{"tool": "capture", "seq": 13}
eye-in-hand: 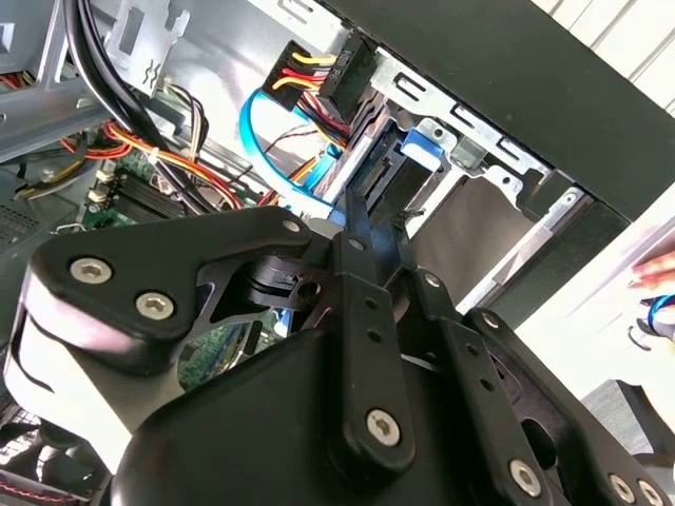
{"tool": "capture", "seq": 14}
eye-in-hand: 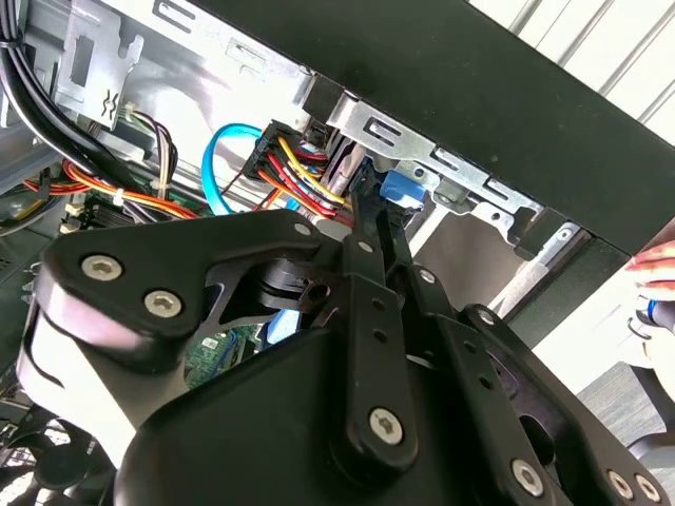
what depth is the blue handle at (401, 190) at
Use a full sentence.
In this image, the depth of the blue handle at (401, 190) is roughly 15.2 centimeters.
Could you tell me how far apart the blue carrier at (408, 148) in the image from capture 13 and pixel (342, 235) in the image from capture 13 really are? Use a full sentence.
The actual distance between the blue carrier at (408, 148) in the image from capture 13 and pixel (342, 235) in the image from capture 13 is close to 6.4 centimeters.
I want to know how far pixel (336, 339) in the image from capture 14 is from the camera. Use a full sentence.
Pixel (336, 339) in the image from capture 14 is at a depth of 8.6 centimeters.
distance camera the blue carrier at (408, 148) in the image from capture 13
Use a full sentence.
The camera is separated from the blue carrier at (408, 148) in the image from capture 13 by 16.6 centimeters.
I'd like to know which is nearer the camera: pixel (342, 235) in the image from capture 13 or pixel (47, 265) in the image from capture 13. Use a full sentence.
For pixel (342, 235) in the image from capture 13 versus pixel (47, 265) in the image from capture 13, closer to the camera is pixel (47, 265) in the image from capture 13.
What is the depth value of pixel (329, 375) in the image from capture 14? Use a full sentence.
The distance between the lens and pixel (329, 375) in the image from capture 14 is 7.8 centimeters.
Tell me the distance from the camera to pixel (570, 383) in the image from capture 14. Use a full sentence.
The photo places pixel (570, 383) in the image from capture 14 at a depth of 43.9 centimeters.
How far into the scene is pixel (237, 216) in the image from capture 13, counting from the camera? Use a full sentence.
Pixel (237, 216) in the image from capture 13 lies at roughly 10.4 centimeters from the camera.
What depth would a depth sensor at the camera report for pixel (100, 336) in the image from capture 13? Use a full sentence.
The distance between the lens and pixel (100, 336) in the image from capture 13 is 6.5 centimeters.
